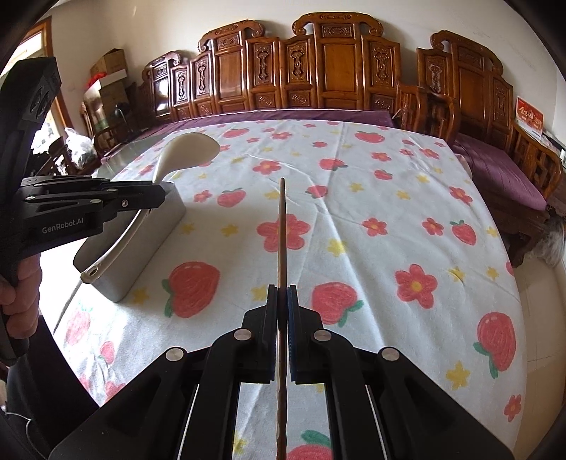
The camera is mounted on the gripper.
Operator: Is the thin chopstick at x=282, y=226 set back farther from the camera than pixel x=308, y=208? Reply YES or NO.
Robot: NO
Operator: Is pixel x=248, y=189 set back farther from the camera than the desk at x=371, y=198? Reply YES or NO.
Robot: YES
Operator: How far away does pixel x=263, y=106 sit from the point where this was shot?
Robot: roughly 119.6 centimetres
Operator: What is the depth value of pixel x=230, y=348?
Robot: roughly 7.0 centimetres
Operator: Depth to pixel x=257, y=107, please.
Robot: roughly 121.3 centimetres
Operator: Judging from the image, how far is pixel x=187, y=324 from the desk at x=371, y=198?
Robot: roughly 30.8 centimetres
